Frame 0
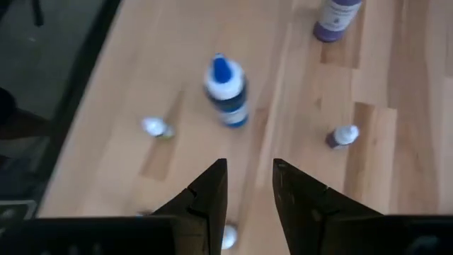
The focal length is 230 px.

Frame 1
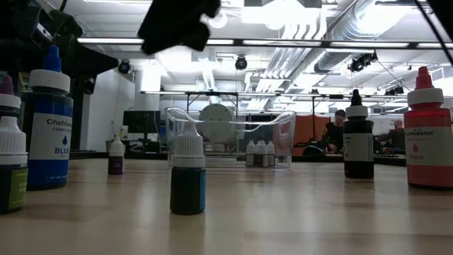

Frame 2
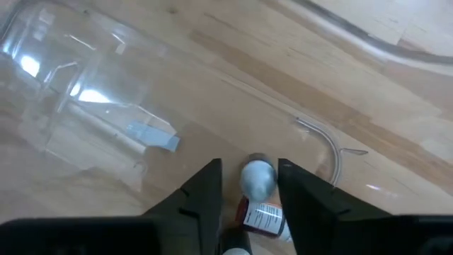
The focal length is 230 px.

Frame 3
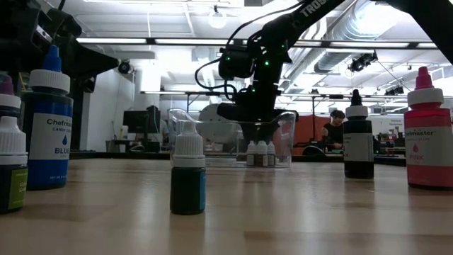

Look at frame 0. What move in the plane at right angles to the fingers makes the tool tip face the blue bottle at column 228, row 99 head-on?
Correction is 1.2 centimetres to the left and 1.4 centimetres up.
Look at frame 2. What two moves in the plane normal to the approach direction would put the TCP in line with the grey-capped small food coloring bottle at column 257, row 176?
Approximately 0.4 centimetres to the right and 1.3 centimetres down.
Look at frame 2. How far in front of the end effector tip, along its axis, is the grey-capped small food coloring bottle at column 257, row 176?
The grey-capped small food coloring bottle at column 257, row 176: 1.3 centimetres.
